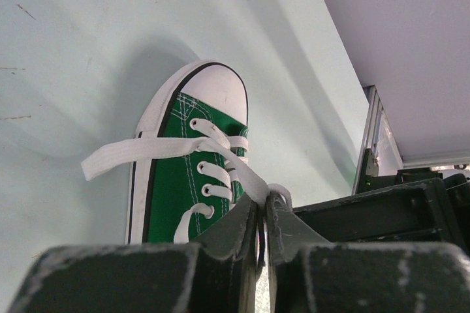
**Question:** How far from the tips of my gripper is the sneaker at (190,172) in millimetres? A rough figure will do. Tell me briefly.
**Answer:** Distance is 76 mm.

**Question:** Distance, please: fingertips to the white toe cap at (215,87). Measure in millimetres. A rough figure will do. Tell me briefly.
**Answer:** 118 mm away.

